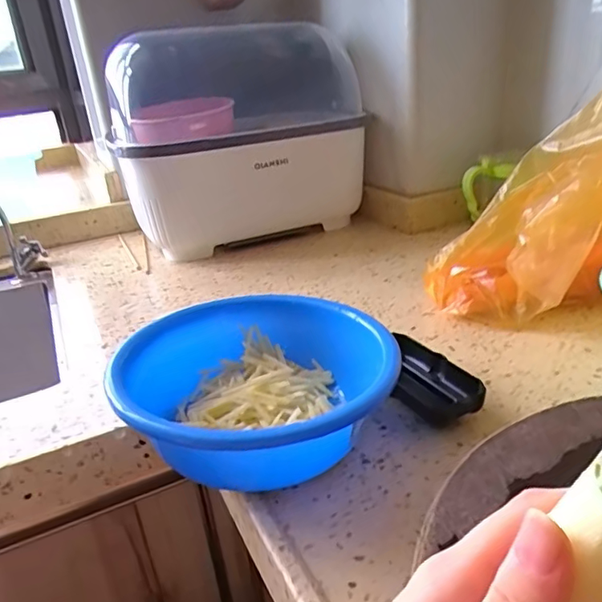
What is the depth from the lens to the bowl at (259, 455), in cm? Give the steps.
Opposite edges: (103, 383), (396, 383)
Physical size across the line of sight ≈ 21.2 cm
Size in the image = 396 - 103 = 293 px
Focal length ≈ 530 px
Depth = focal length · physical size / size in the image = 530 · 21.2 / 293 = 38.3 cm
